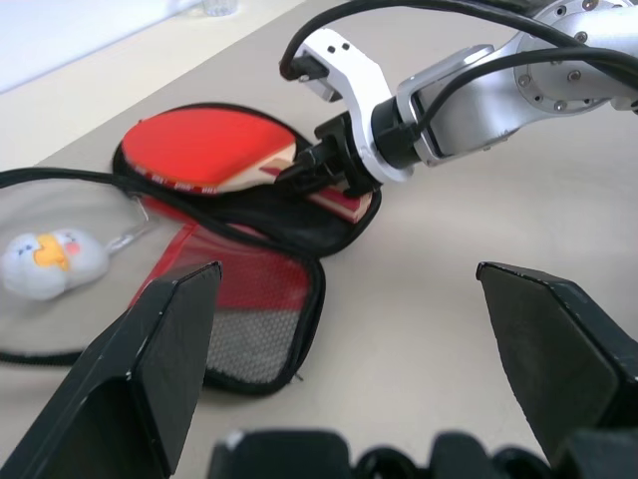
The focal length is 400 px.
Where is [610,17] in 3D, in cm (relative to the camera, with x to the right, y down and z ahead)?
(14.3, -11.0, 19.0)

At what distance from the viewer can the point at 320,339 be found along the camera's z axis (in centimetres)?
26.0

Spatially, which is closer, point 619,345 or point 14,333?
point 619,345

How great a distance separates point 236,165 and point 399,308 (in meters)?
0.186

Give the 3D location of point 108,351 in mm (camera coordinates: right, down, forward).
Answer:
(-33, 17, 61)

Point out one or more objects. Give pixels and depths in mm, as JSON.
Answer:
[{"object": "small plush toy", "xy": [48, 257], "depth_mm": 258}]

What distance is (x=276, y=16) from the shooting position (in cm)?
69.8

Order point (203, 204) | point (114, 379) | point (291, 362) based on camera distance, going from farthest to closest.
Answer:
point (203, 204) > point (291, 362) > point (114, 379)

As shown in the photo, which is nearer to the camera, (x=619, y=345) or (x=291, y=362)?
(x=619, y=345)

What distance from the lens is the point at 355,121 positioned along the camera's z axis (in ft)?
0.837

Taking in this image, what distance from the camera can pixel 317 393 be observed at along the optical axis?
0.774 feet

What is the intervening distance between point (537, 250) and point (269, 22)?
59.3 cm

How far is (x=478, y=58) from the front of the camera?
0.699 ft

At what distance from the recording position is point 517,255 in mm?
308

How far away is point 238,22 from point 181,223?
1.674 feet

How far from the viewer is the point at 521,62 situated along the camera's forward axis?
19.5 centimetres

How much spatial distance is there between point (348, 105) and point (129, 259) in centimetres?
20.2

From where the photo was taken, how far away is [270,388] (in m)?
0.231
